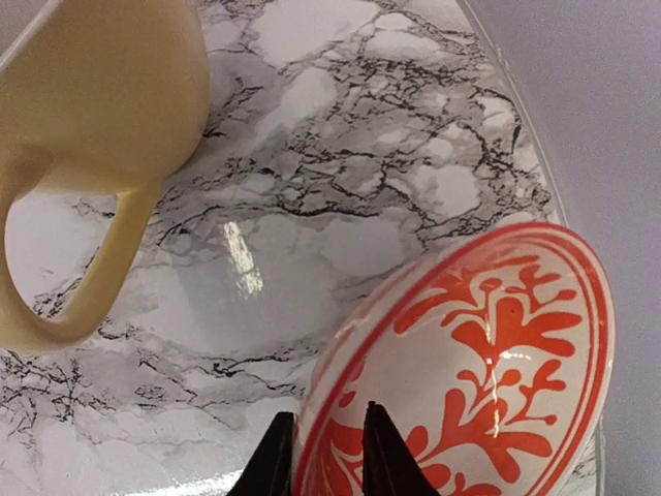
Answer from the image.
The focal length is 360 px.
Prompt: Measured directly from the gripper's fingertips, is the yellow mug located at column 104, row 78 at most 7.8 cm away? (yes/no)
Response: No

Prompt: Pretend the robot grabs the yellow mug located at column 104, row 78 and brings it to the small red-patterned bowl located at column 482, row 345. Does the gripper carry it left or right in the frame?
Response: right

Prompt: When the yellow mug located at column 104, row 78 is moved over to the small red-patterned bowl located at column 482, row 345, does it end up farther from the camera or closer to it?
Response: farther

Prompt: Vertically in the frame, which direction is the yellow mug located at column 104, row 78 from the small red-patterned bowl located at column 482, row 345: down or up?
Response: up

